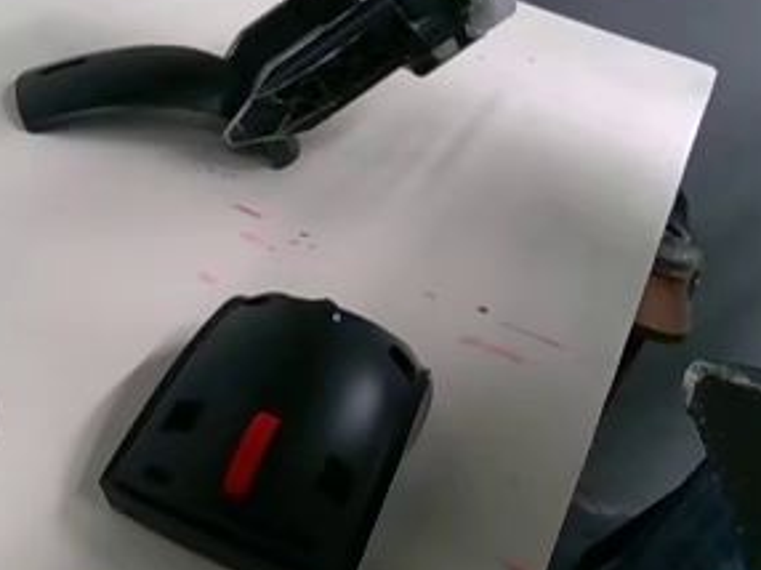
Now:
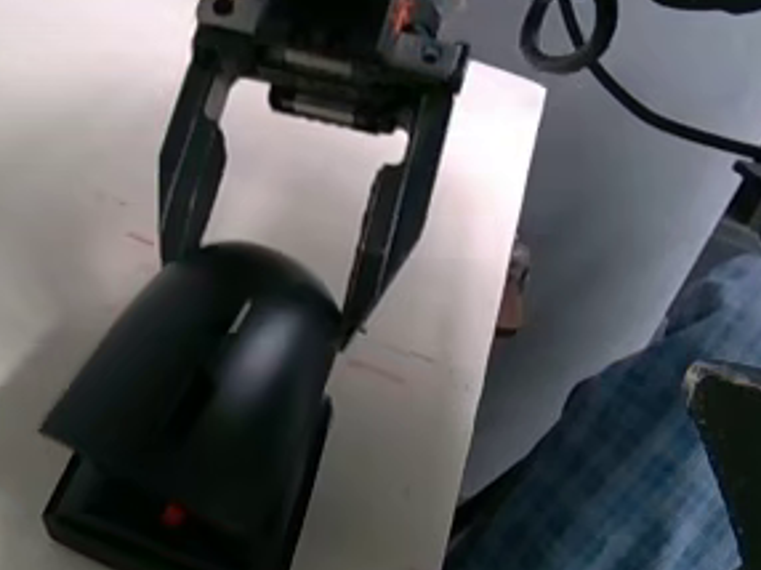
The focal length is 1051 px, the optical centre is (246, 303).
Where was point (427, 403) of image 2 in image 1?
[546, 388]
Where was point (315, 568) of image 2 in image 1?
[401, 556]
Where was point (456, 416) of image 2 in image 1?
[582, 404]
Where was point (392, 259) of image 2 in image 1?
moved
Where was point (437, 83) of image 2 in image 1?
moved
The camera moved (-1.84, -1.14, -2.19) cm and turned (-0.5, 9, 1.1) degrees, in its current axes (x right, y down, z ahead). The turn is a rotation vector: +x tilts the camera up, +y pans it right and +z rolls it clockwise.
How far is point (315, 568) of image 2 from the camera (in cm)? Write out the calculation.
In image 1: (401, 556)
Lens distortion: small
Without the rotation = (401, 556) rotated by (0.5, -9, -1.1) degrees = (239, 542)
Shift in x = 239 − 315 = -76 px
Pixels from centre = 239 − 246 = -7 px
Depth = (focal length × move right − pixels from centre × move ahead) / shift = (1051 × (-1.84) − (-7) × (-2.19)) / (-76) = (-1933.84 − 15.33) / (-76) = -1949.17 / (-76) = 25.6 cm
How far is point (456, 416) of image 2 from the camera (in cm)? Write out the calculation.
In image 1: (582, 404)
Lens distortion: small
Without the rotation = (582, 404) rotated by (0.5, -9, -1.1) degrees = (409, 387)
Shift in x = 409 − 456 = -47 px
Pixels from centre = 409 − 246 = 163 px
Depth = (focal length × move right − pixels from centre × move ahead) / shift = (1051 × (-1.84) − 163 × (-2.19)) / (-47) = (-1933.84 − (-356.97)) / (-47) = -1576.87 / (-47) = 33.6 cm
